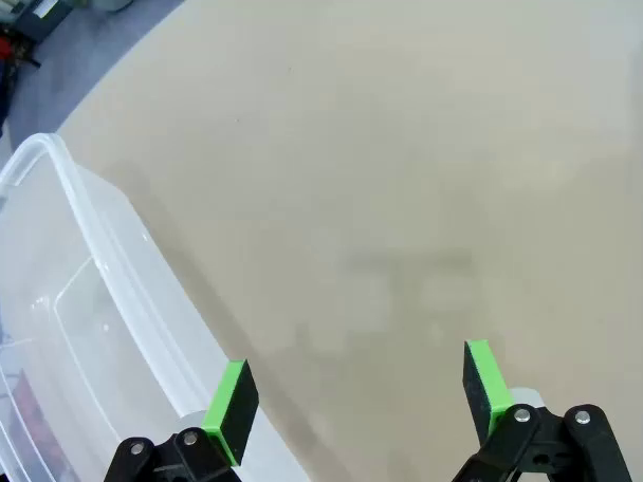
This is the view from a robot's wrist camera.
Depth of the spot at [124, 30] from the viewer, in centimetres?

111.2 cm

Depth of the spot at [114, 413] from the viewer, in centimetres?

27.0 cm

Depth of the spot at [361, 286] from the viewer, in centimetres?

23.8 cm

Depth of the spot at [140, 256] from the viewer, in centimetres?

22.2 cm

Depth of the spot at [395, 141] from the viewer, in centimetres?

24.6 cm

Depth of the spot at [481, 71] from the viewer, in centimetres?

24.0 cm

